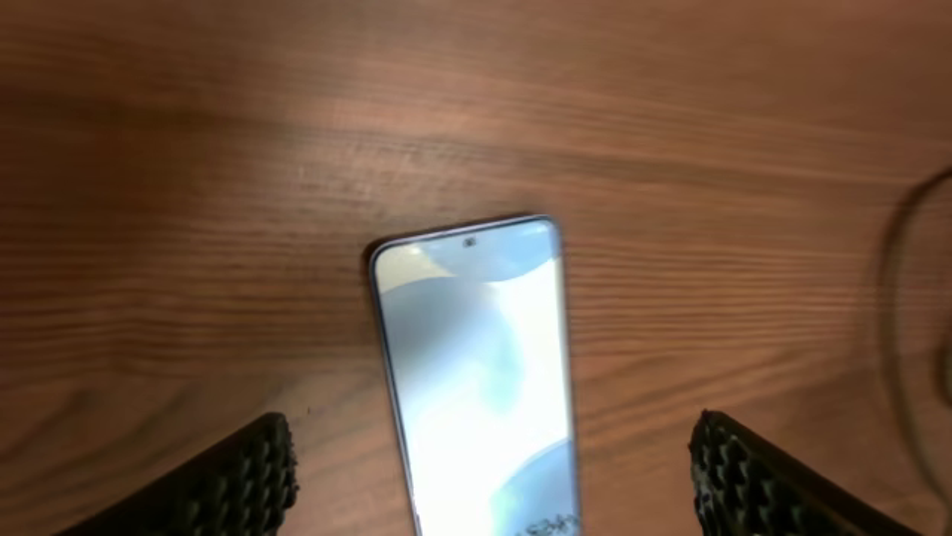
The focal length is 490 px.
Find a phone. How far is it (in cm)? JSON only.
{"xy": [464, 280], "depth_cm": 18.0}
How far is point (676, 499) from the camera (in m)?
0.258
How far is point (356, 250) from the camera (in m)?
0.173
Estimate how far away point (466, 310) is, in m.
0.183
